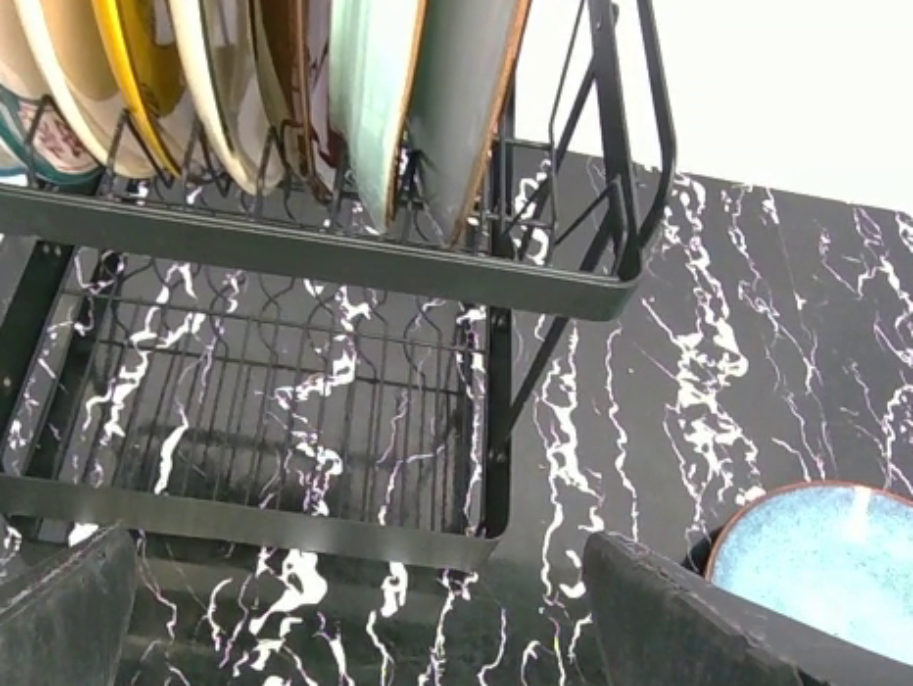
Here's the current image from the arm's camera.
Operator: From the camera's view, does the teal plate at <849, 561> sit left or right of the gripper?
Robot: Right
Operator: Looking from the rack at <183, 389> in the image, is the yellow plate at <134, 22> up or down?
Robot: Up
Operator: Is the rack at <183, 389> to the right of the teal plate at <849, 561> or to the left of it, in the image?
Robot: Left
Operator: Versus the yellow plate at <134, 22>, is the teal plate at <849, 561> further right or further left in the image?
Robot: Right
